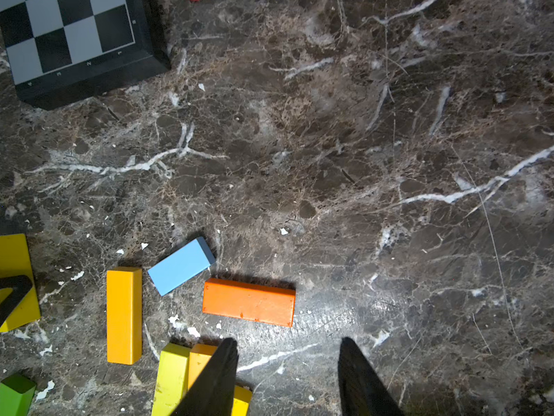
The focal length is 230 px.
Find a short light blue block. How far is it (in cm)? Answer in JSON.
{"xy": [193, 259], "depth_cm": 22.4}
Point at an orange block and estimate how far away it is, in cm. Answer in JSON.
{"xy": [252, 302], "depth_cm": 22.0}
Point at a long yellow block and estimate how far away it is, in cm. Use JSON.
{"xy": [123, 278], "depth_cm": 23.2}
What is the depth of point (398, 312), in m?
0.22
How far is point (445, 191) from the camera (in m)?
0.21
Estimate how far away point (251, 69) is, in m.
0.22
